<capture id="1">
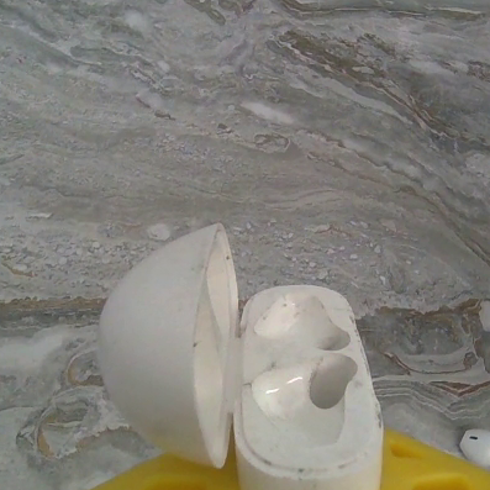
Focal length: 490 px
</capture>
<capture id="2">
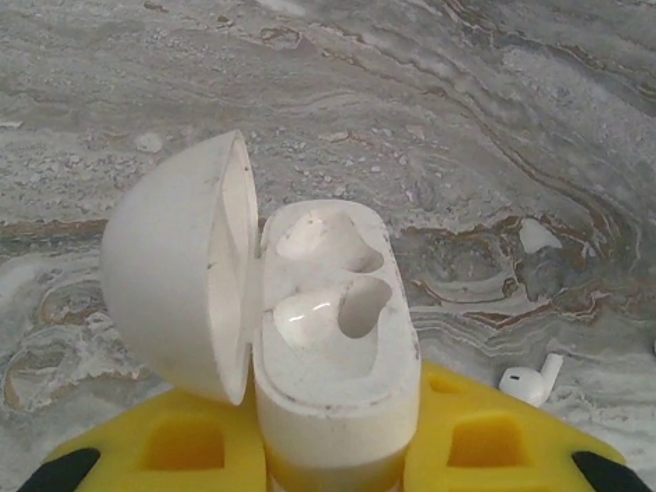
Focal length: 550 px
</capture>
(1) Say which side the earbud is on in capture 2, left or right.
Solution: right
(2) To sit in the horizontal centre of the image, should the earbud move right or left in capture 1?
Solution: left
